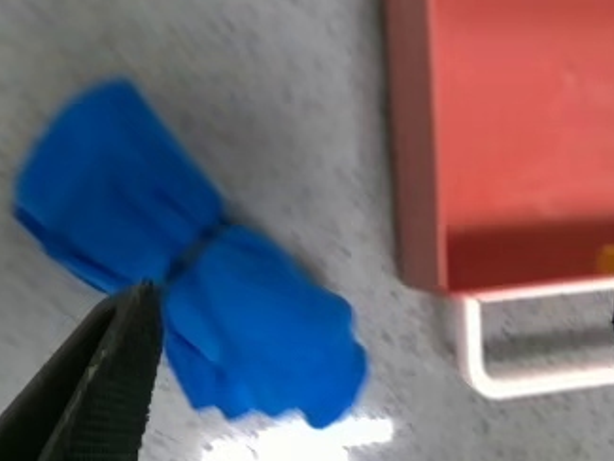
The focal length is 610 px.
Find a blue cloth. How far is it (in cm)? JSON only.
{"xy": [118, 201], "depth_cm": 23.4}
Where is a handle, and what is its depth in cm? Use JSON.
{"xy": [550, 380], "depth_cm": 29.2}
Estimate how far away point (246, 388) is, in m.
0.258
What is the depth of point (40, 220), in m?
0.246
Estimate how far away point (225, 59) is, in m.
0.285
